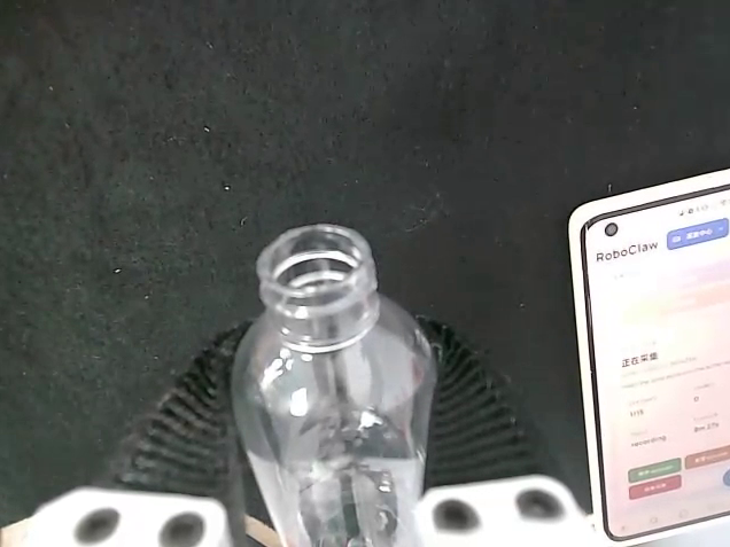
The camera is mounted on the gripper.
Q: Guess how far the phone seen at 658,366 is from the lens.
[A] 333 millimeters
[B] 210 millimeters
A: B
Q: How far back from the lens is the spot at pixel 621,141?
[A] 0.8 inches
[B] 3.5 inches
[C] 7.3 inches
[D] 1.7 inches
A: C
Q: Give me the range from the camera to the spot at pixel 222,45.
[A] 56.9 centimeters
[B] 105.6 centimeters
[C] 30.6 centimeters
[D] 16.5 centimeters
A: D
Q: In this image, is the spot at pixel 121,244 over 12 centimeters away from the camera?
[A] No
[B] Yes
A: B
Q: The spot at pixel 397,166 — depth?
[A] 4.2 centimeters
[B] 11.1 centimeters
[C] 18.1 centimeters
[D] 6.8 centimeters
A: C
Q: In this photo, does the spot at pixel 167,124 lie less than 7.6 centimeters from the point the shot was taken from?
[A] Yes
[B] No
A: B
